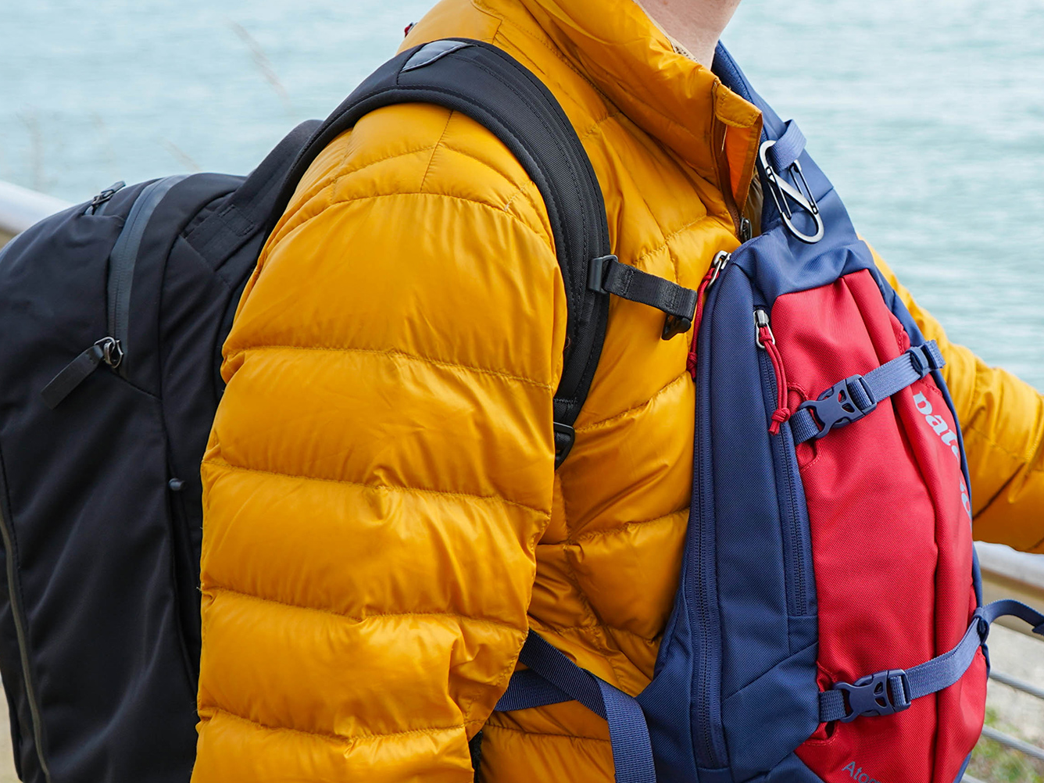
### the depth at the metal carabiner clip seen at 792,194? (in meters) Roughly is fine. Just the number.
1.23

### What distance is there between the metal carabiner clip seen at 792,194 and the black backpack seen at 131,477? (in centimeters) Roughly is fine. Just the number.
38

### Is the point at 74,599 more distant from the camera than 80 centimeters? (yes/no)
Yes

